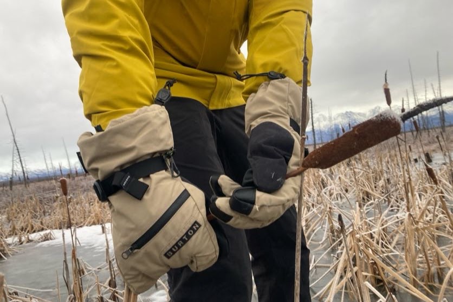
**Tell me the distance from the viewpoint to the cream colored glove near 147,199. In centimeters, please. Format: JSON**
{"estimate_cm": 80.9}

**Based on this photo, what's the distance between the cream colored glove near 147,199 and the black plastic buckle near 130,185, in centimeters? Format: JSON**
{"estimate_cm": 3.8}

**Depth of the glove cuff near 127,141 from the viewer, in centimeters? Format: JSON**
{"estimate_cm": 81.9}

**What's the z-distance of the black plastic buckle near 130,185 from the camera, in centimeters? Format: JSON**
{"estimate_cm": 80.3}

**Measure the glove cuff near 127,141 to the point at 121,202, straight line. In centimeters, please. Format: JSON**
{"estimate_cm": 10.5}

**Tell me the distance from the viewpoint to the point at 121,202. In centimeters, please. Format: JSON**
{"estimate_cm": 82.3}

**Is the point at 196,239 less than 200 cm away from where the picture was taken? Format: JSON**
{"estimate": true}

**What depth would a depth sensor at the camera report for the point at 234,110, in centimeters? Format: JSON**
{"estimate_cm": 119.0}

